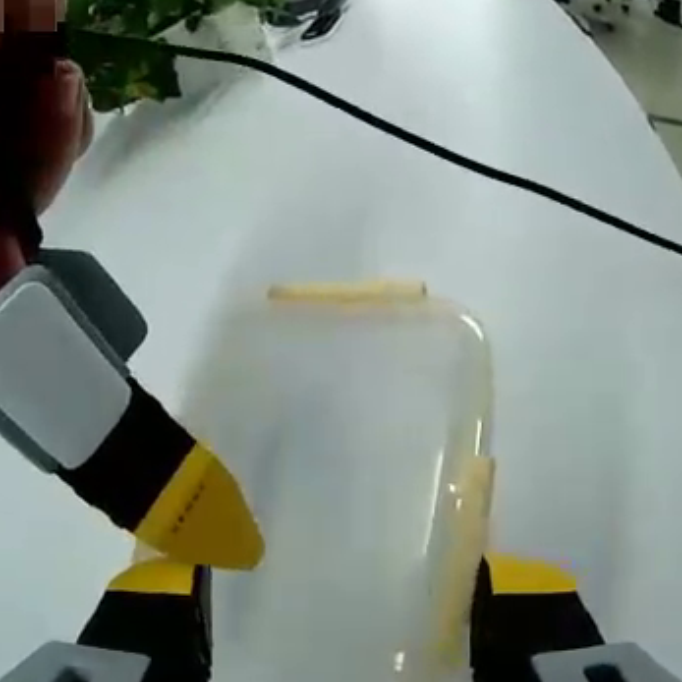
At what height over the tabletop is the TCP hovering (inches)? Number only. 2.6
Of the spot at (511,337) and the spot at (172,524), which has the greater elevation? spot at (172,524)
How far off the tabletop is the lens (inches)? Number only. 7.6
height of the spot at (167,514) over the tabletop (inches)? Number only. 5.0
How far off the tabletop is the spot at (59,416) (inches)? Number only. 6.1
